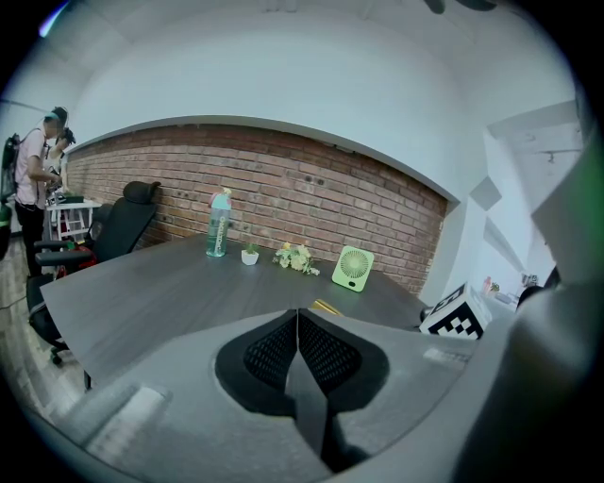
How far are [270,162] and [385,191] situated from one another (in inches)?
29.12

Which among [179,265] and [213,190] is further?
[213,190]

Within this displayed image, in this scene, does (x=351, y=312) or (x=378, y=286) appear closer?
(x=351, y=312)

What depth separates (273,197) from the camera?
0.792 metres

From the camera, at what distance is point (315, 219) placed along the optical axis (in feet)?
2.721

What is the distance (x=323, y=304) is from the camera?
27.1cm

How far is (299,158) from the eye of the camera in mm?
760

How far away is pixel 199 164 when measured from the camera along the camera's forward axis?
28.47 inches

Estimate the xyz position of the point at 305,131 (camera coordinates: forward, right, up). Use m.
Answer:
(0.651, 0.023, 0.579)

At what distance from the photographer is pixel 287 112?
58.3 cm

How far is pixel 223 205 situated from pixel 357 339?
576 millimetres

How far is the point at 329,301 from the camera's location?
0.427 metres

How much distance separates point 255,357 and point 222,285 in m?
0.372

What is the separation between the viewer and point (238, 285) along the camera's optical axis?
0.391 meters

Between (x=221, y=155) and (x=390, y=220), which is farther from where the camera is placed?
(x=390, y=220)

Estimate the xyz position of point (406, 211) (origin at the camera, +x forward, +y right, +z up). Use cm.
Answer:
(85.3, 73.4, 19.8)

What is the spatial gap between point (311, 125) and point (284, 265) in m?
0.700

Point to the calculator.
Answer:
[327, 308]
